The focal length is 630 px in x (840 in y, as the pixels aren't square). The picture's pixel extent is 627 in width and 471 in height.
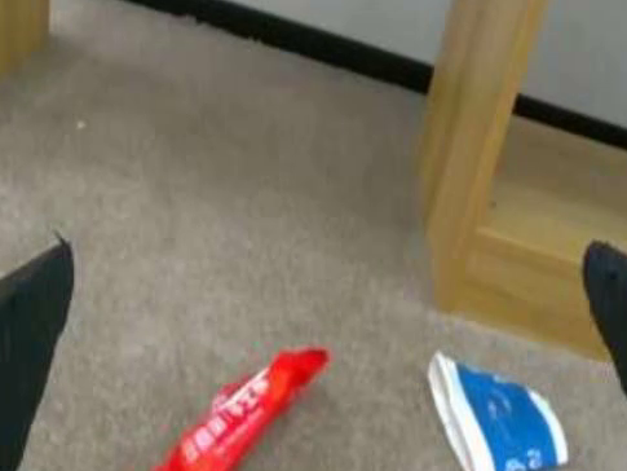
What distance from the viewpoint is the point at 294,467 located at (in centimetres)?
53.2

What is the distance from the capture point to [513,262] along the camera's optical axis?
736 millimetres

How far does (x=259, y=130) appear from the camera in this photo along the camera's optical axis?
3.291ft

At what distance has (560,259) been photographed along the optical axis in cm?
73.3

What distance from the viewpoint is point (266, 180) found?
0.888m

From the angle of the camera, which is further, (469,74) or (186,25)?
(186,25)

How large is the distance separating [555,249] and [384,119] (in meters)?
0.486

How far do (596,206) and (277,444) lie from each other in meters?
0.551

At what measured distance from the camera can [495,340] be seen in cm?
74.5

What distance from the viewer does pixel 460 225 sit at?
28.62 inches

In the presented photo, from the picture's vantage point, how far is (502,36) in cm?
69.5

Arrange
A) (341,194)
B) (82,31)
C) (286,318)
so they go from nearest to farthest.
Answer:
1. (286,318)
2. (341,194)
3. (82,31)

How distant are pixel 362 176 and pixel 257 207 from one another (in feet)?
0.702

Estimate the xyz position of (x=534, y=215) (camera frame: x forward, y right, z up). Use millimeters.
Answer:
(797, 273, 18)

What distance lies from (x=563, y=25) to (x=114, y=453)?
3.679 ft

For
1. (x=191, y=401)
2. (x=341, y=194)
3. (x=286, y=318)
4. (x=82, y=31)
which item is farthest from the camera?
(x=82, y=31)

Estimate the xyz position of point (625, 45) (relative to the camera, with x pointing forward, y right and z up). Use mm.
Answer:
(1295, 620, 283)

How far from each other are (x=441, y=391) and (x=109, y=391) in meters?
0.320

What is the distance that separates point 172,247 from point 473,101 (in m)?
0.379

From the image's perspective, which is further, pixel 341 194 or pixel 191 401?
pixel 341 194

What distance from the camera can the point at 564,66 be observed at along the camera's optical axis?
131.4 cm

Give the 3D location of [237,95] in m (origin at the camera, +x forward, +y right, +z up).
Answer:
(1.085, -0.134, 0.180)
